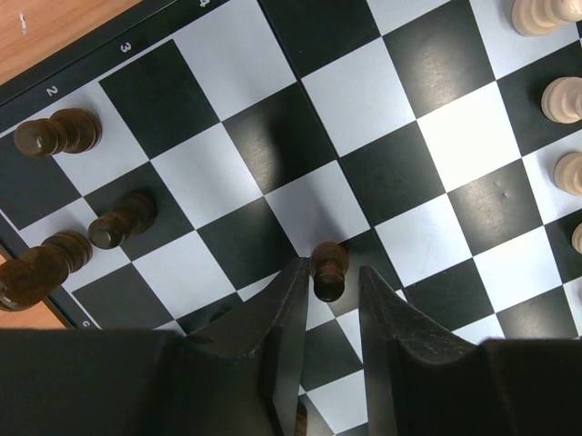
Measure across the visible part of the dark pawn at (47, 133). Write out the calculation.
Physical span ≈ 2.8 cm
Opposite edges: (14, 137), (101, 127)
Span in pixels = √((101 - 14)² + (137 - 127)²) = 88 px
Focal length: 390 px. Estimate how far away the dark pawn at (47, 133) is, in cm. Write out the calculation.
Depth = focal length × physical span / span in pixels = 390 × 2.8 / 88 = 12.4 cm
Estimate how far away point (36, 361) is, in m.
0.032
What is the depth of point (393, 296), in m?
0.106
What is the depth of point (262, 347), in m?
0.069
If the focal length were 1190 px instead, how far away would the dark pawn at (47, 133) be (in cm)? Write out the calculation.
Depth = focal length × physical span / span in pixels = 1190 × 2.8 / 88 = 37.9 cm
